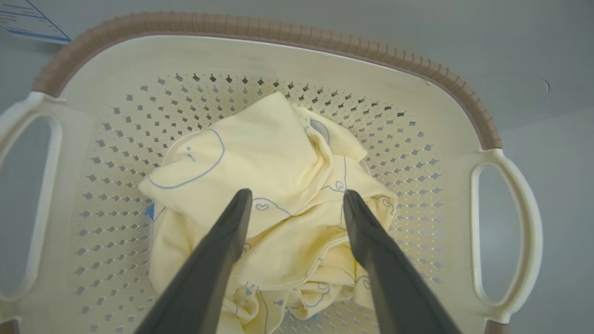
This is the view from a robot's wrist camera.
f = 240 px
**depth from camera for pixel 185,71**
0.159 m

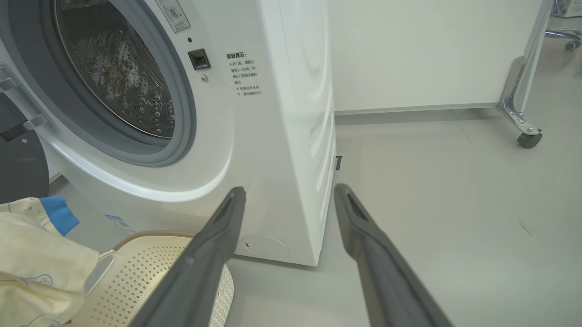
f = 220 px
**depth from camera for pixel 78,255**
0.265 m

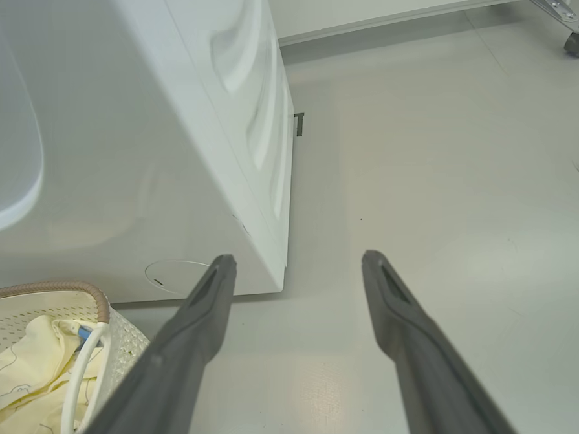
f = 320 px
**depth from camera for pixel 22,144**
0.247 m

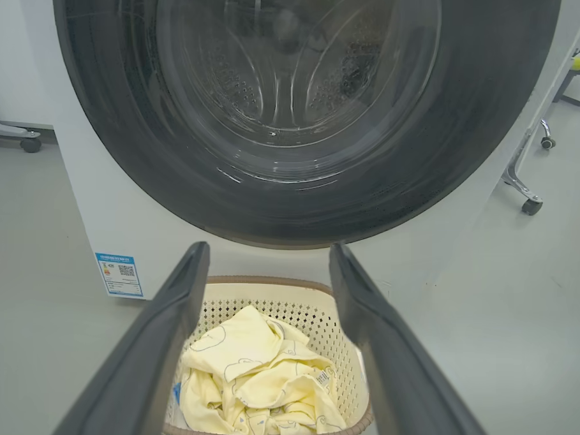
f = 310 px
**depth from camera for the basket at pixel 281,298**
0.508 m

